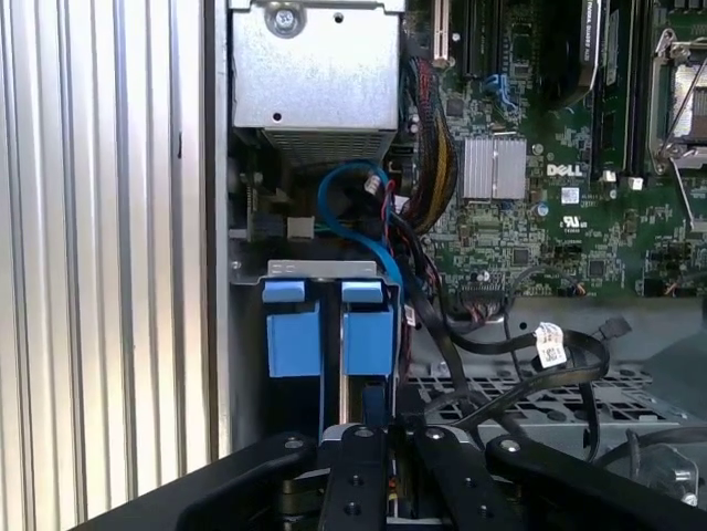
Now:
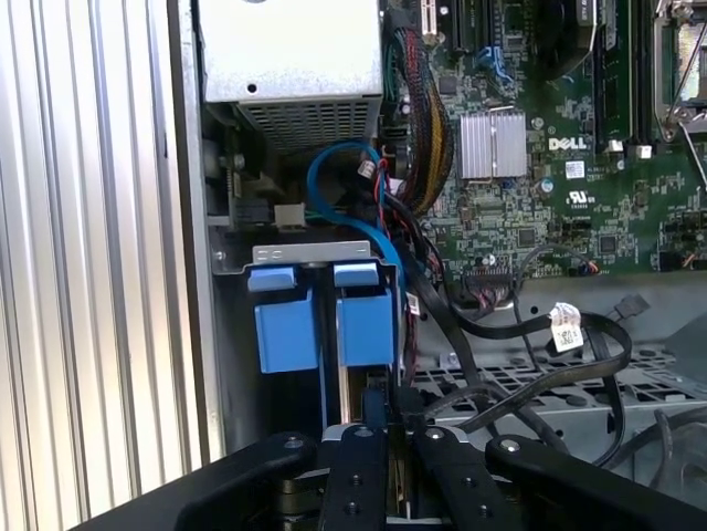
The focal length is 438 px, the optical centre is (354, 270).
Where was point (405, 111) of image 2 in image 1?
[413, 130]
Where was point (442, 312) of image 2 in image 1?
[436, 327]
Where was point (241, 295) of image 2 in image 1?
[252, 303]
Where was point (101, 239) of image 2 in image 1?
[112, 233]
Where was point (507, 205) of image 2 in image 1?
[504, 225]
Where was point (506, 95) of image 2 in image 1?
[510, 121]
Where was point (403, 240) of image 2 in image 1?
[404, 255]
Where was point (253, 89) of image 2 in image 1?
[278, 117]
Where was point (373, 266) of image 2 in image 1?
[378, 284]
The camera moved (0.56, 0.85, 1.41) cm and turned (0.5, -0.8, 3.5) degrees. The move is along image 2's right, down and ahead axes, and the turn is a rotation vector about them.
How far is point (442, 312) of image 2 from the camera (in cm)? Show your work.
In image 1: (436, 327)
Lens distortion: small
Without the rotation = (436, 327) rotated by (-0.5, 0.8, -3.5) degrees = (446, 326)
Shift in y = 326 - 312 = 14 px
Pixels from centre = 326 - 270 = 56 px
Depth = (focal length * move down - pixels from centre * move ahead) / shift = (438 * 0.85 - 56 * 1.41) / 14 = (372.3 - 78.96) / 14 = 293.34 / 14 = 21.0 cm
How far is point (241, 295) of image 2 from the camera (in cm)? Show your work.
In image 1: (252, 303)
Lens distortion: small
Without the rotation = (252, 303) rotated by (-0.5, 0.8, -3.5) degrees = (261, 313)
Shift in x = 261 - 241 = 20 px
Pixels from centre = 261 - 354 = -93 px
Depth = (focal length * move right - pixels from centre * move ahead) / shift = (438 * 0.56 - (-93) * 1.41) / 20 = (245.28 - (-131.13)) / 20 = 376.41 / 20 = 18.8 cm
